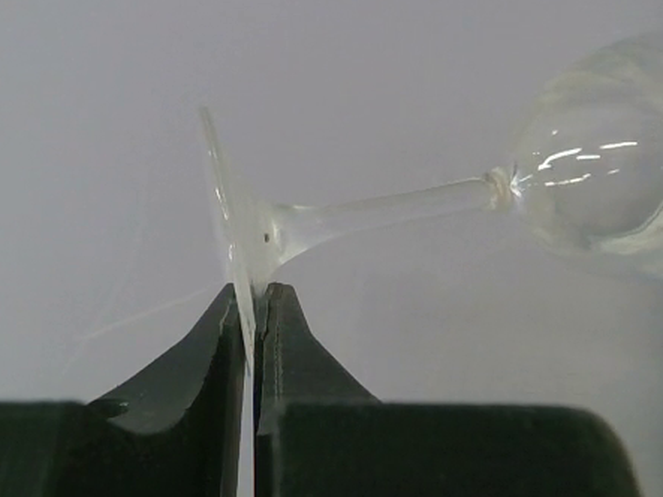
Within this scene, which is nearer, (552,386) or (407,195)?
(407,195)

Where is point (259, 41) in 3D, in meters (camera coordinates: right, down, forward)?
(-0.043, -0.125, 0.345)

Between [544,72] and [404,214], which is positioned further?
[544,72]

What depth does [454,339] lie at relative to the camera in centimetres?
39.5

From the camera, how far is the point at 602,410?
0.45 metres

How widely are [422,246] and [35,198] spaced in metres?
0.23

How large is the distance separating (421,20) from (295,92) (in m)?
0.11

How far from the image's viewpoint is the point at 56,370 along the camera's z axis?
28.8cm

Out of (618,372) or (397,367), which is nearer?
(397,367)

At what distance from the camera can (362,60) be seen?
376 millimetres

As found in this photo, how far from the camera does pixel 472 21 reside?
41.7cm

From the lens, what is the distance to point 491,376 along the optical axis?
407 mm

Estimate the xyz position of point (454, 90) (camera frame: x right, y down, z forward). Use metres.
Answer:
(0.084, -0.109, 0.406)

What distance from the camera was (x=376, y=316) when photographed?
37.0 cm

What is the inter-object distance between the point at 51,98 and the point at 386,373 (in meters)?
0.25

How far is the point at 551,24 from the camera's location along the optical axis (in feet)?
1.48

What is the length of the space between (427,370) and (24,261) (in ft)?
0.81

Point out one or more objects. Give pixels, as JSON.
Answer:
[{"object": "wine glass", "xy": [400, 207]}]
